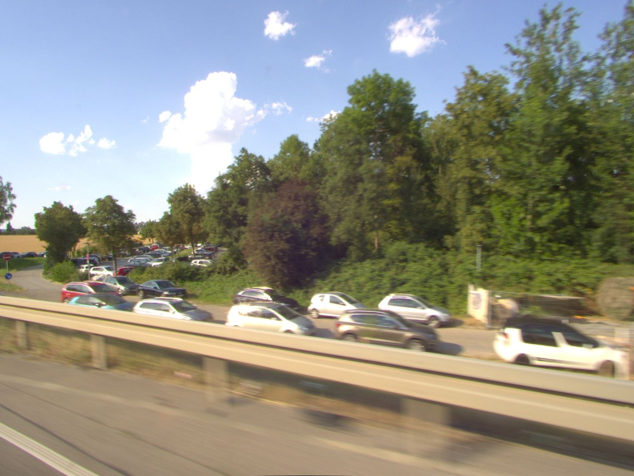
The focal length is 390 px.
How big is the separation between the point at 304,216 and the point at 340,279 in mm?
5849

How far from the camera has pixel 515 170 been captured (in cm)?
2782

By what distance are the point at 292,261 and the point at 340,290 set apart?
398 centimetres

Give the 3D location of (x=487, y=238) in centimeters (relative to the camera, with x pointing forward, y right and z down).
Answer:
(3045, 1313, 8)

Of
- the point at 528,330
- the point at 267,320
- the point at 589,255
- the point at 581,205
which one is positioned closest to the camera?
the point at 528,330

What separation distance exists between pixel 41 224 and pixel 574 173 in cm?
6445

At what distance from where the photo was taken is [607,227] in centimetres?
2684

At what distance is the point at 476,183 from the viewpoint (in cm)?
3212

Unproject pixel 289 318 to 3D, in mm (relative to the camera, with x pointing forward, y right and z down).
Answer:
(17695, -1279, 3540)

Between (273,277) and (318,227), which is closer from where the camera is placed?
(318,227)

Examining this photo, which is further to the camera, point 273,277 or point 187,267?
point 187,267

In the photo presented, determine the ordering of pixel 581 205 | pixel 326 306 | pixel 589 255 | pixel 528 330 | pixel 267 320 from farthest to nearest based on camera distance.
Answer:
pixel 581 205 > pixel 589 255 > pixel 326 306 > pixel 267 320 > pixel 528 330

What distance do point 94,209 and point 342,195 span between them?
81.6 feet

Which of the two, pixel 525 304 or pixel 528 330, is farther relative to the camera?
pixel 525 304

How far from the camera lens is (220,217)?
37312mm

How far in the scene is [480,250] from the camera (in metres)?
26.1

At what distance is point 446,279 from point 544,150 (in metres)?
10.6

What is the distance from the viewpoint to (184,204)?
62712 millimetres

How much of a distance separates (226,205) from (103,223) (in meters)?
12.8

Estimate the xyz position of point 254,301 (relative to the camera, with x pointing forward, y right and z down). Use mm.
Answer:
(19018, -3059, 3020)

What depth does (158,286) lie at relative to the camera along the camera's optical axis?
29.3 m

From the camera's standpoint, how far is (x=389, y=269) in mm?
29107

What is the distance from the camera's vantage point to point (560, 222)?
2989 cm
